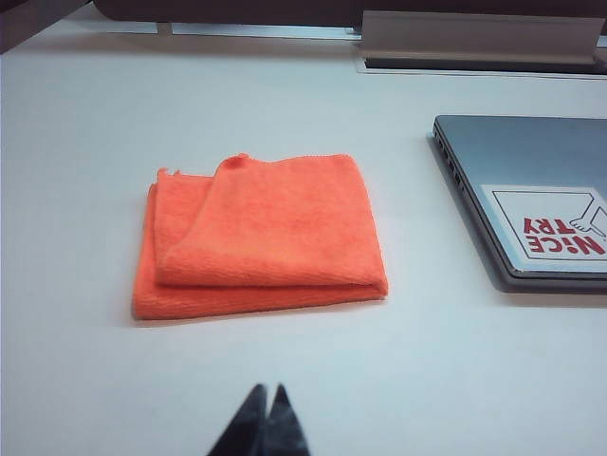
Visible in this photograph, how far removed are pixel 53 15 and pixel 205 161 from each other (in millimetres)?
654

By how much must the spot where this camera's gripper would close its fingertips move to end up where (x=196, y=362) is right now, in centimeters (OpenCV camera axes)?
(-5.3, 3.5, 14.0)

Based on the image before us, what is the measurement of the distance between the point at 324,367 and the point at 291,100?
0.366 meters

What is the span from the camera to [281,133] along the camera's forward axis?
44.9 cm

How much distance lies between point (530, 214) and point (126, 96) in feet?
1.477

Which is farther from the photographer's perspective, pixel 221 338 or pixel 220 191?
pixel 220 191

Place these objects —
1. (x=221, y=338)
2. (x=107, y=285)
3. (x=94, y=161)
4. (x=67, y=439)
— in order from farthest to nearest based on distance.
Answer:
(x=94, y=161)
(x=107, y=285)
(x=221, y=338)
(x=67, y=439)

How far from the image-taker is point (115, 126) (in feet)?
1.471

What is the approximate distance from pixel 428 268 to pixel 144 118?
344 mm

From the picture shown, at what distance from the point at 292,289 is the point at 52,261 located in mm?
166

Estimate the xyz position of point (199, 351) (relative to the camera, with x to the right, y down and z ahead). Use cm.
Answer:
(-6.2, 6.8, 24.0)

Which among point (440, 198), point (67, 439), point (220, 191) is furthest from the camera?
point (440, 198)

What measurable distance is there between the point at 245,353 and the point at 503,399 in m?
0.138

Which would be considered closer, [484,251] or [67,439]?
[67,439]

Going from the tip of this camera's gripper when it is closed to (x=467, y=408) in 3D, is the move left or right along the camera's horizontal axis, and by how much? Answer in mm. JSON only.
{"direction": "right", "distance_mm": 88}

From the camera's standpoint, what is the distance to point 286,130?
0.454 m

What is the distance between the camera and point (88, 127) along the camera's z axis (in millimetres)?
445

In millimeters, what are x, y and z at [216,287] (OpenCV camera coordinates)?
(-58, 35, 261)

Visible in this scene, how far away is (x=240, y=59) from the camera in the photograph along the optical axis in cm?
62.5

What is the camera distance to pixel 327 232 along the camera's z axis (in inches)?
11.96

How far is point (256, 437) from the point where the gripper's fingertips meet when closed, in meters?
0.014

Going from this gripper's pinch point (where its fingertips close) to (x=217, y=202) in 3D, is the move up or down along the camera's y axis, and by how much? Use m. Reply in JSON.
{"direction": "up", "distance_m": 0.058}

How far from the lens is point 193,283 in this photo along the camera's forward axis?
256 millimetres

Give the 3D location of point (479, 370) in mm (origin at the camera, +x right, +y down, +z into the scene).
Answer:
(92, 77, 236)

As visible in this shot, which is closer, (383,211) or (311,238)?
(311,238)

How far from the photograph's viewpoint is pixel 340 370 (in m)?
0.233

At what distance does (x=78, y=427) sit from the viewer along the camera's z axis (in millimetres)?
206
